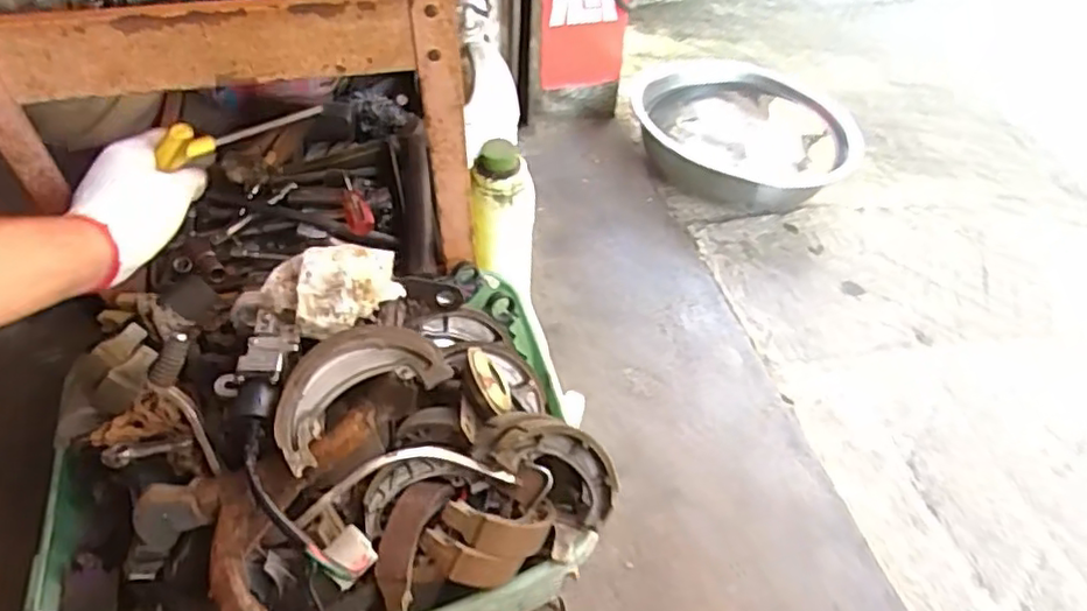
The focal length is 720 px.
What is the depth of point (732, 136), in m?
1.098
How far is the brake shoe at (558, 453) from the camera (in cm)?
56.7
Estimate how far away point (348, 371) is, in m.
0.484
